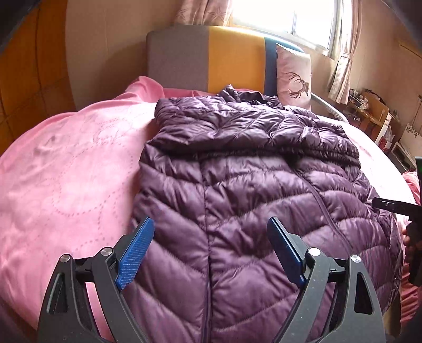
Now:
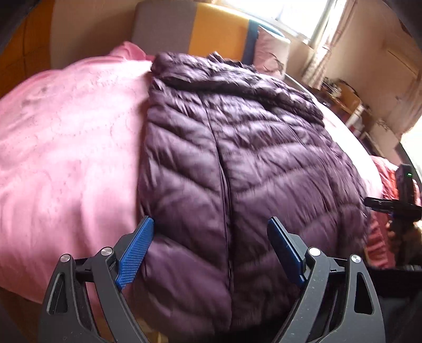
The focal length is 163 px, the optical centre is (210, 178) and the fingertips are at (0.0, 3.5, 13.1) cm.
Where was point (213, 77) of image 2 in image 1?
[219, 132]
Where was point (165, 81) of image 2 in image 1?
[158, 146]
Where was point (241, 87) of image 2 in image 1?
[255, 140]
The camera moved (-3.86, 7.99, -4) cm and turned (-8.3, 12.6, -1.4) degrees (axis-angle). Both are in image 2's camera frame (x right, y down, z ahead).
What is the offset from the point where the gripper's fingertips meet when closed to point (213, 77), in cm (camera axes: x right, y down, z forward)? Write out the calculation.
Same point in image 1: (219, 132)
Lens distortion: significant, but it mostly cancels in the depth
Without the rotation = (219, 132) rotated by (8.3, -12.6, 1.4) degrees = (184, 104)
Parallax in x = 184 - 213 = -29 px
Pixels from centre = 184 - 210 = -26 px
Depth = (focal length * move right - pixels from centre * move ahead) / parallax = (163 * (-3.86) - (-26) * (-4)) / (-29) = (-629.18 - 104) / (-29) = -733.18 / (-29) = 25.3 cm
Right of the camera ~ 0.5 cm
Down from the camera ~ -17.9 cm
From the fingertips = (right, down, depth) - fingertips = (0.5, -17.9, 25.3) - (0.0, 3.5, 13.1) = (0.5, -21.4, 12.2) cm
Would closing now pinch that exact spot? no
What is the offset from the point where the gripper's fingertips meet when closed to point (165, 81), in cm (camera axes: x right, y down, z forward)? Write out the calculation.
Same point in image 1: (158, 146)
Lens distortion: too large to triangulate
Depth by eye ~ 22.0 cm
Right of the camera ~ -7.2 cm
Down from the camera ~ -15.3 cm
From the fingertips = (right, down, depth) - fingertips = (-7.2, -15.3, 22.0) - (0.0, 3.5, 13.1) = (-7.2, -18.8, 8.9) cm
Would closing now pinch that exact spot? no
